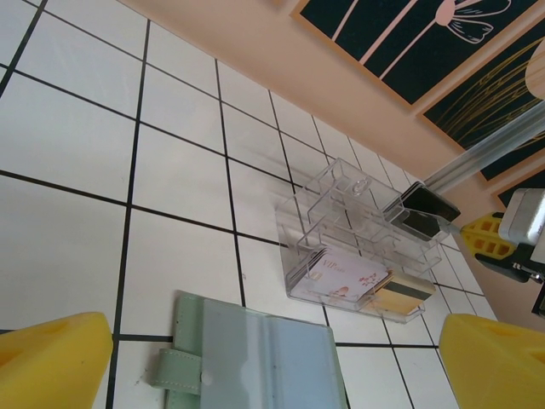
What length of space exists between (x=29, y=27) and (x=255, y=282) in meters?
0.301

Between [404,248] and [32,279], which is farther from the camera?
[404,248]

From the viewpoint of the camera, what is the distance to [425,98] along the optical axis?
0.653m

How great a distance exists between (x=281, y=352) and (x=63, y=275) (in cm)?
16.6

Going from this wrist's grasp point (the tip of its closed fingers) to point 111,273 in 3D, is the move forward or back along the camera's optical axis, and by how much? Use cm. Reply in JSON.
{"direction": "forward", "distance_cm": 13.0}

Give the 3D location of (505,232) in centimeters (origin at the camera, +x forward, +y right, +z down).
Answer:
(24.8, 17.4, 1.9)

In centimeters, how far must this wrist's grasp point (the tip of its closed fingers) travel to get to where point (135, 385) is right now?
14.9

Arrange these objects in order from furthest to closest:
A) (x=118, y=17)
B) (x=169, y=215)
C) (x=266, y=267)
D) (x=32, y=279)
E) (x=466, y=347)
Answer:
(x=118, y=17), (x=266, y=267), (x=169, y=215), (x=32, y=279), (x=466, y=347)

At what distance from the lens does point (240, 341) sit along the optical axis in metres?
0.246

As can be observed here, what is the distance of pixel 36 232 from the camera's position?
0.681ft

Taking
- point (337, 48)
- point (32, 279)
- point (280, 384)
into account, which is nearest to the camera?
point (32, 279)

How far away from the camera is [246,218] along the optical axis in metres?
0.339

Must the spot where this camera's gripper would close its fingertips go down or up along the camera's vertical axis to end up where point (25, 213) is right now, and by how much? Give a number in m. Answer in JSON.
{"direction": "up", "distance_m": 0.030}

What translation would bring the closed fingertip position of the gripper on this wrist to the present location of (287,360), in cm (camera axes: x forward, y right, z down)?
(17.2, 1.2, 8.8)

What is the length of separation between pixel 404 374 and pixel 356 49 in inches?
18.70

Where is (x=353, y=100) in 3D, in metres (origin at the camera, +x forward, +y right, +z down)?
(0.624, 0.154, -0.197)

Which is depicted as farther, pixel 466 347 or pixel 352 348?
pixel 352 348

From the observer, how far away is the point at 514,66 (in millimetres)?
624

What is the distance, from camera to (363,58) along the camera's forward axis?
562mm

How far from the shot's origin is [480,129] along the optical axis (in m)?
0.754

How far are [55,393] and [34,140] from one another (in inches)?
8.89

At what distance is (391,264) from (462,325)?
0.998 feet

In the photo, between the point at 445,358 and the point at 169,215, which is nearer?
the point at 445,358

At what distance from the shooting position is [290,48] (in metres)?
0.523

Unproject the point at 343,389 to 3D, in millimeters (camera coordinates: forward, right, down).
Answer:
(292, 64, 160)

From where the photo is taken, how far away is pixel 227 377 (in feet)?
0.739

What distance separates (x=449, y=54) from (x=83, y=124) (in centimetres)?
59.2
